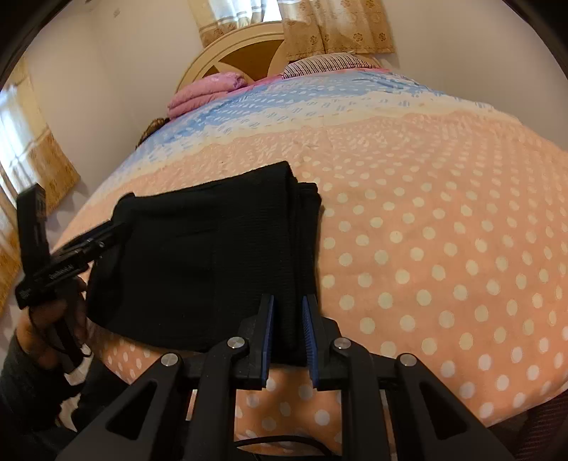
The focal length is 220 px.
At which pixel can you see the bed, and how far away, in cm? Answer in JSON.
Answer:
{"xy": [443, 229], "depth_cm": 12.2}

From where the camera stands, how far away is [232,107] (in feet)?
2.508

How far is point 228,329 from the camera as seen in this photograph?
12.8cm

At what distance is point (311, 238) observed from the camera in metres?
0.151

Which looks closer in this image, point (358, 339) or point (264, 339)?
point (264, 339)

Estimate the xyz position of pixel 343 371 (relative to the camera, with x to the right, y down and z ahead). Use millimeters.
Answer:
(20, 44, 65)

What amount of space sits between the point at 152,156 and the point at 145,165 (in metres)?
0.051

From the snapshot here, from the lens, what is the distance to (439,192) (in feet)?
0.460

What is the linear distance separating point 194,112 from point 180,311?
1386 mm

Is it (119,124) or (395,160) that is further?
(119,124)

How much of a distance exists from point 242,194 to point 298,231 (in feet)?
0.165

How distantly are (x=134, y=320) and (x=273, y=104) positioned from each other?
0.681 metres

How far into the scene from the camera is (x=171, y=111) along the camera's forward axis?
4.214 feet

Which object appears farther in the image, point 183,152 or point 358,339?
point 183,152

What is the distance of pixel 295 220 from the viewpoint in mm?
154

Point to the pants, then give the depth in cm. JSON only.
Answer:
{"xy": [213, 263], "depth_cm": 15.1}

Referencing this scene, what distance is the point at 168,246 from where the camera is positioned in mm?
164

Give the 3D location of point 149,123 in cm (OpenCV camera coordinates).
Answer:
(-147.0, -130.0, 174.4)

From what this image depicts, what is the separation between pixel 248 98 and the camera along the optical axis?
83.8 cm
